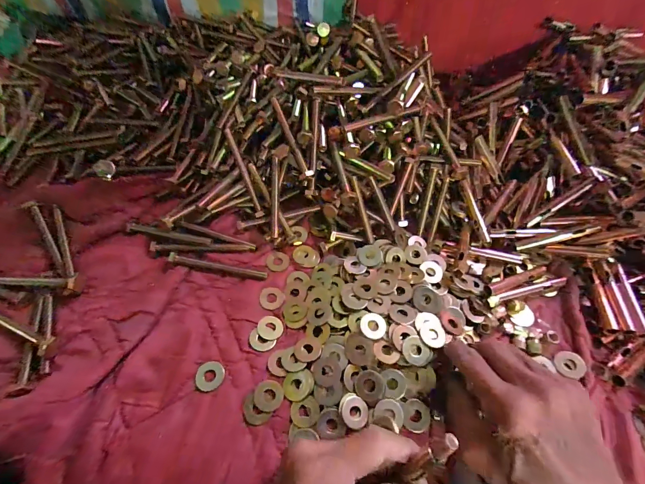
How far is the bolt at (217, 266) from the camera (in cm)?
34.6
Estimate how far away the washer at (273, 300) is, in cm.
33.4
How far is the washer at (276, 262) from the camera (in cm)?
35.9
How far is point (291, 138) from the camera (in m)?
0.368
